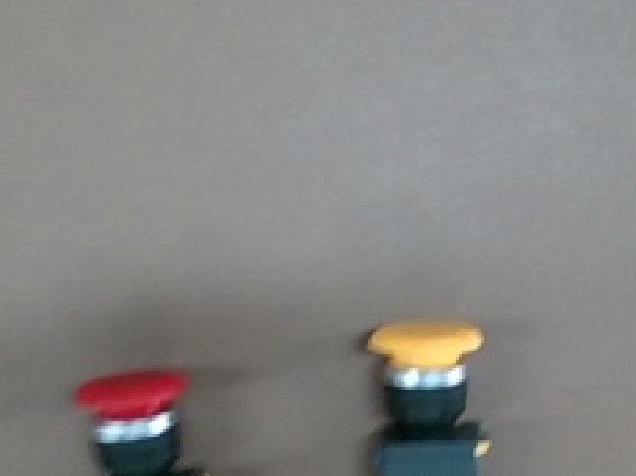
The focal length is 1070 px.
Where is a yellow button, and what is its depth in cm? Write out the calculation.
Pixel: (427, 344)
Opposite edges: (369, 344), (482, 344)
Span in the image = 482 - 369 = 113 px
Physical span: about 4.0 cm
Depth = focal length * physical span / span in the image = 1070 * 4.0 / 113 = 37.9 cm
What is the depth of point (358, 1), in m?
0.380
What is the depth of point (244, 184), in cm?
38.6
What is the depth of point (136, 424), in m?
0.369
